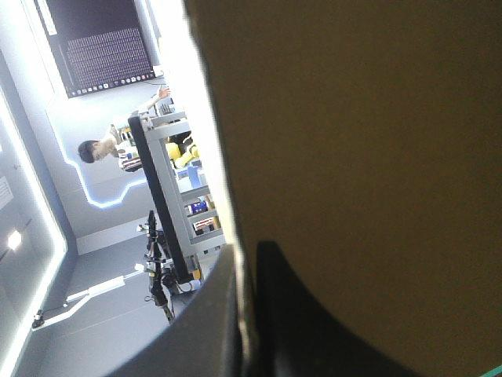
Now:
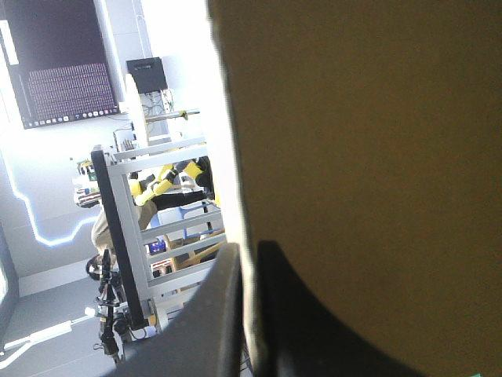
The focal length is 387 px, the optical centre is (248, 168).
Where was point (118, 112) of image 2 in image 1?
[154, 77]
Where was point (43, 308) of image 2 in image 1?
[99, 264]
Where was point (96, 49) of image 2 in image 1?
[129, 14]
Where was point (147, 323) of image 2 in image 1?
[192, 278]
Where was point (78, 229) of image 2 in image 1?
[126, 192]
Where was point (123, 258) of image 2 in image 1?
[166, 218]
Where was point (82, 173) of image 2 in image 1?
[124, 139]
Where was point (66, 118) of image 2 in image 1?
[106, 85]
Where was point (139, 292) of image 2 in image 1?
[182, 249]
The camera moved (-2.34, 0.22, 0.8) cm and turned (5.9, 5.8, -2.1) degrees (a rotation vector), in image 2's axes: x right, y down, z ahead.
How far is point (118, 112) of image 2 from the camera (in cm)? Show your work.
Match in image 1: (154, 77)
Lens distortion: small
Corrected for the turn = (154, 77) rotated by (-5.9, -5.8, 2.1) degrees = (116, 112)
Shift in x = 116 − 118 = -2 px, too small to triangulate
Estimated depth ≈ 627.2 cm
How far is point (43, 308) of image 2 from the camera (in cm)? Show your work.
Match in image 1: (99, 264)
Lens distortion: small
Corrected for the turn = (99, 264) rotated by (-5.9, -5.8, 2.1) degrees = (42, 307)
Shift in x = 42 − 43 = -1 px, too small to triangulate
Estimated depth ≈ 564.9 cm
